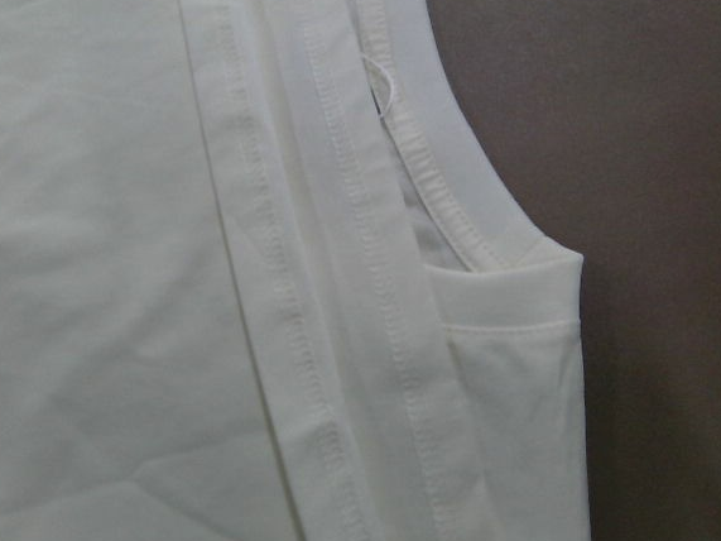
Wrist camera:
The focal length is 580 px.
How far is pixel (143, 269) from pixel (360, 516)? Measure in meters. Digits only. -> 0.121
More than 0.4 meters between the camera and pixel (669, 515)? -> No.
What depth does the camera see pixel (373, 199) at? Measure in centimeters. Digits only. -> 21.5
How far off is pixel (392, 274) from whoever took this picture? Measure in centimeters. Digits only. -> 21.1
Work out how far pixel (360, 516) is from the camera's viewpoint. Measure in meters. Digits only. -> 0.198
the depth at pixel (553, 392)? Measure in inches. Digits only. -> 7.7
